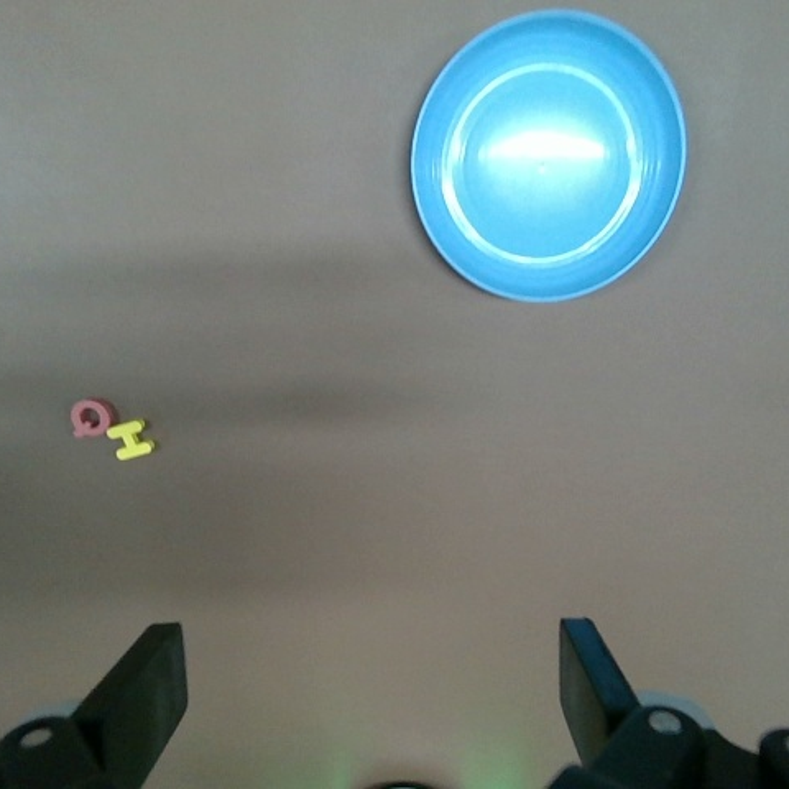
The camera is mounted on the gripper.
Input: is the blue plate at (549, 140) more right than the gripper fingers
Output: Yep.
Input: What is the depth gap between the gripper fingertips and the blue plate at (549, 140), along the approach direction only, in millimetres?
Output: 330mm.
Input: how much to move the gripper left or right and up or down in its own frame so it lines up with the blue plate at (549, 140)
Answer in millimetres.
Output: Right 113mm and up 212mm.
